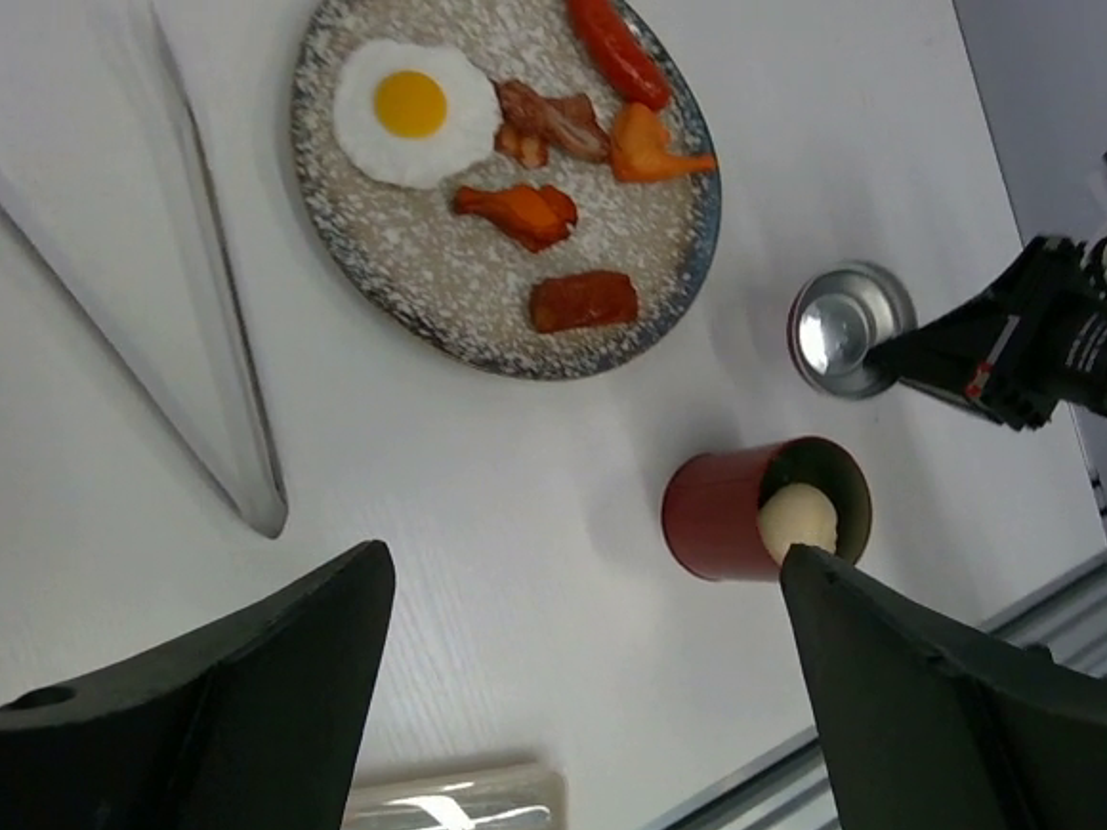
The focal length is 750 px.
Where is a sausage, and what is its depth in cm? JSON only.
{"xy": [584, 300], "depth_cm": 44.7}
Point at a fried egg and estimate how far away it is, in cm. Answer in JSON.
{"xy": [413, 105], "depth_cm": 41.1}
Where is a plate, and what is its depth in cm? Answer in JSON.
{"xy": [418, 268], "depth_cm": 42.4}
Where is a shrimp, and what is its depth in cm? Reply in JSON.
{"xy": [647, 149], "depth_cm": 47.5}
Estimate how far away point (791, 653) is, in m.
0.52
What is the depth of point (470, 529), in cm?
43.0
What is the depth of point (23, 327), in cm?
34.6
